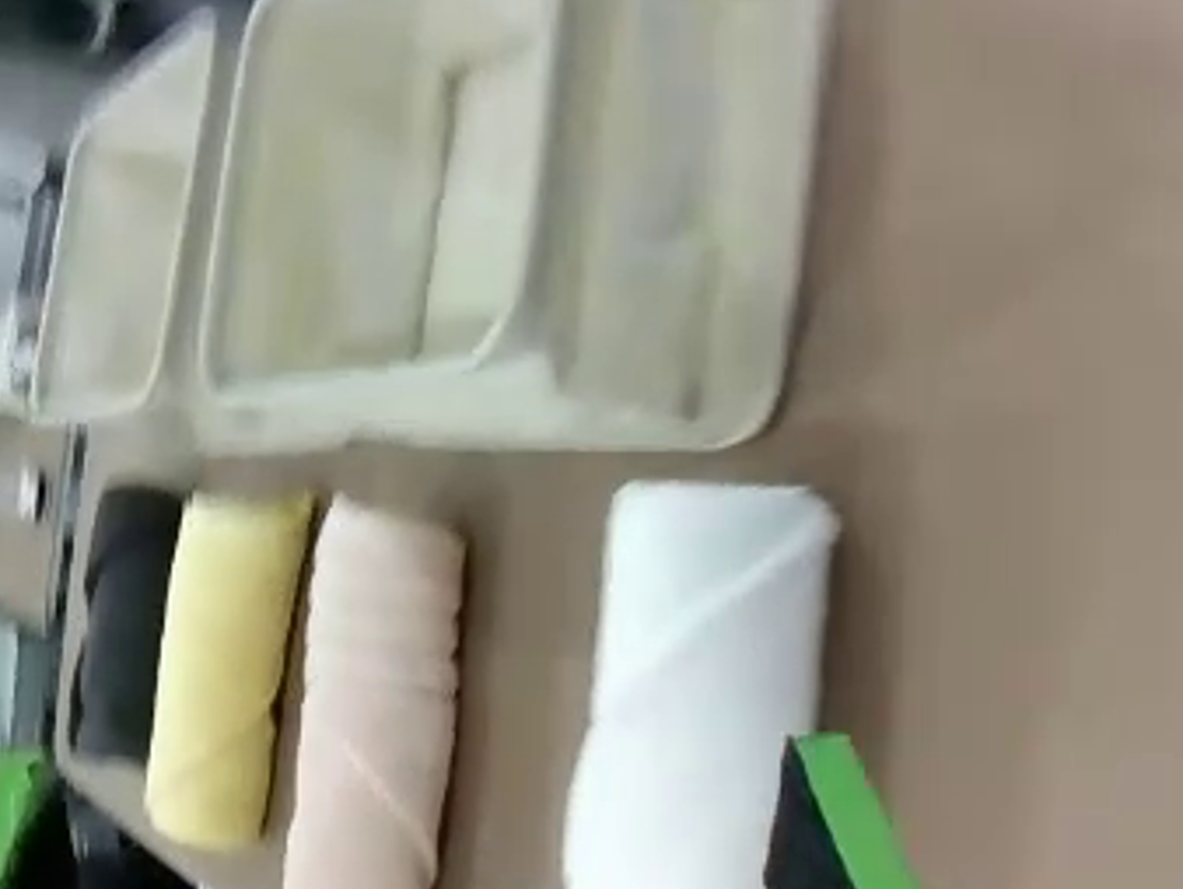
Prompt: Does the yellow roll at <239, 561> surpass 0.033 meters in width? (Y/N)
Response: Y.

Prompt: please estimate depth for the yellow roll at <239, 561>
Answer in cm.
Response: 74.4 centimeters, roughly.

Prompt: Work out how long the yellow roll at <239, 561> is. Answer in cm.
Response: It's about 21.9 centimeters long.

